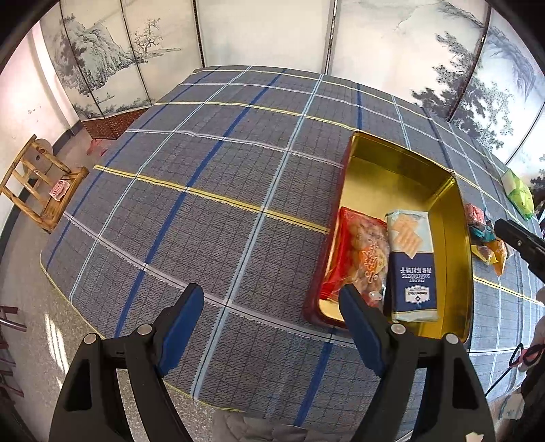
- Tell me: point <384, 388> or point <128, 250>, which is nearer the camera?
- Point <384, 388>
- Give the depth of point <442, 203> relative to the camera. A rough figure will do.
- 24 cm
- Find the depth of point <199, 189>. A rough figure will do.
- 25 cm
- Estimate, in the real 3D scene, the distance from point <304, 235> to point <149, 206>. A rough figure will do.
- 20 cm
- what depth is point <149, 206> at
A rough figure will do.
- 24 cm
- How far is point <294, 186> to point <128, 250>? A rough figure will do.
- 22 cm
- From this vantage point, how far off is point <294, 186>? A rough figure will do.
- 25 cm
